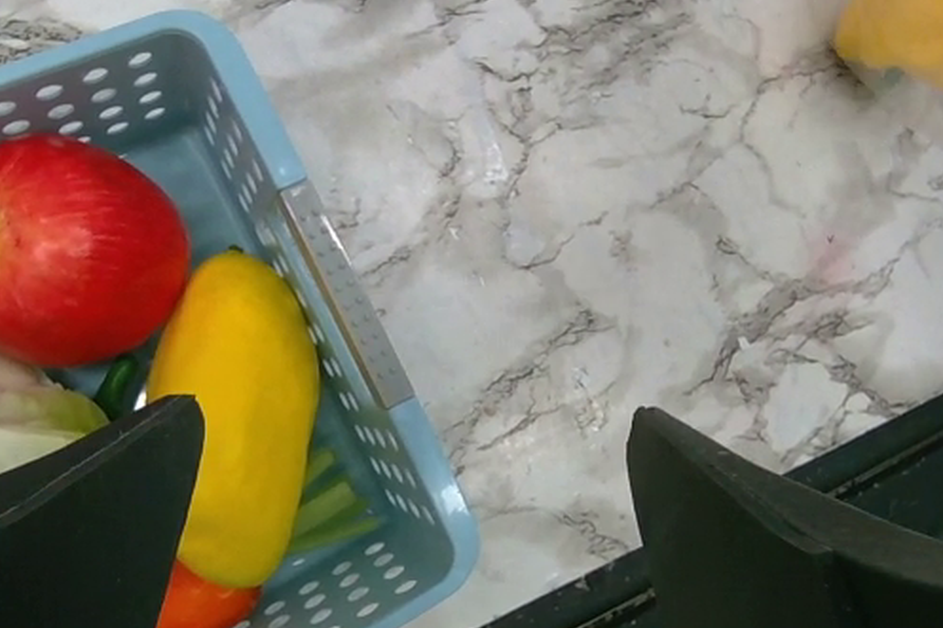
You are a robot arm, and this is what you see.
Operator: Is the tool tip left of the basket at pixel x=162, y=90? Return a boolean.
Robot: false
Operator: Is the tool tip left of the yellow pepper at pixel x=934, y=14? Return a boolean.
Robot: true
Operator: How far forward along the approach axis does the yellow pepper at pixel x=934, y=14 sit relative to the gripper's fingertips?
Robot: ~25.3 centimeters
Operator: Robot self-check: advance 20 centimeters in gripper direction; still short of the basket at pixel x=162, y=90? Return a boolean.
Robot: false
